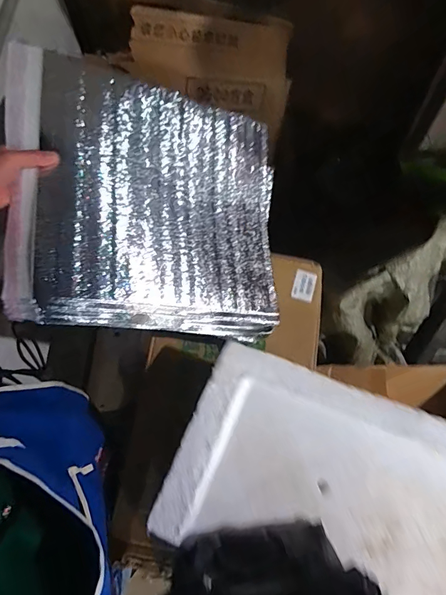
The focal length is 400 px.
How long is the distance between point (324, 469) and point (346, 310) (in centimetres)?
34.2

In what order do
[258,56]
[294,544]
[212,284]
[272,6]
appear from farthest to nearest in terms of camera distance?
[272,6] → [258,56] → [212,284] → [294,544]

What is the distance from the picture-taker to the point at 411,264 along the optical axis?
78.8cm

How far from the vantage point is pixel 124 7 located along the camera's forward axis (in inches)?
47.53

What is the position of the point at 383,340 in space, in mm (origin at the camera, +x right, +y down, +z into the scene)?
(354, 95, 882)

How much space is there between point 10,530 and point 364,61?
144.1 centimetres

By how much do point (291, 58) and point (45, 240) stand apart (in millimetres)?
1106

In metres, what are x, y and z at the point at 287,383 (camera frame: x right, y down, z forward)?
(0.096, 0.129, 0.588)

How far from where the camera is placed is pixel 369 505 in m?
0.514

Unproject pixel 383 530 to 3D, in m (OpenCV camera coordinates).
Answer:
(0.207, 0.300, 0.499)

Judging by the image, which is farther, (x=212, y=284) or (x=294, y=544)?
(x=212, y=284)

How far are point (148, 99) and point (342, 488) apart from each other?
66.2cm

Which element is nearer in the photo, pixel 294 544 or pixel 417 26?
pixel 294 544

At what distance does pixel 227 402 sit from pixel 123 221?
0.308m

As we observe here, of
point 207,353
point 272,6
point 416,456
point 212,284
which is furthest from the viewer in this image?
point 272,6

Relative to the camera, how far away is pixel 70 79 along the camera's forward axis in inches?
24.37

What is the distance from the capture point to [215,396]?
57.6cm

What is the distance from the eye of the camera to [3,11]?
2.731ft

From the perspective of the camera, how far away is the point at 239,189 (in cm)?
74.4

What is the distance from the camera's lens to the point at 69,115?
0.592 meters

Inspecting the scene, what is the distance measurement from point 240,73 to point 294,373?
83.3cm

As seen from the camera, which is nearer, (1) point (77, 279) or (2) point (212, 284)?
(1) point (77, 279)

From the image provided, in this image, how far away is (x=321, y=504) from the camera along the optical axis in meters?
0.516
